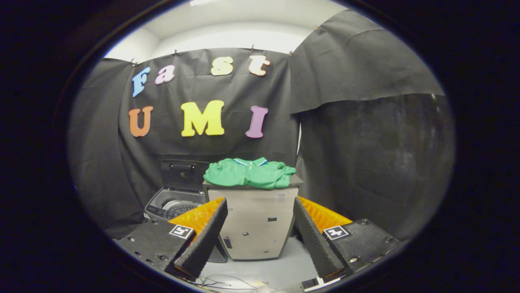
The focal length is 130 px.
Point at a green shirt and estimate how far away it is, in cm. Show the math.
Position in the image: (250, 172)
Opposite edges: (206, 169), (292, 175)
Apparent span = √((292 − 206)² + (175 − 169)²) = 86 px
Real span ≈ 34.2 cm
Distance from the camera = focal length × real span ÷ apparent span = 130 × 34.2 ÷ 86 = 51.7 cm
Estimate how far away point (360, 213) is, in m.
0.44
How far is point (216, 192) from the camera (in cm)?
43.4
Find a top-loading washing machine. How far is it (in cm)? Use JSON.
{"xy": [172, 206], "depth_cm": 55.2}
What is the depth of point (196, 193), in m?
0.66
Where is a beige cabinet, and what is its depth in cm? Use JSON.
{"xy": [256, 221], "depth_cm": 49.7}
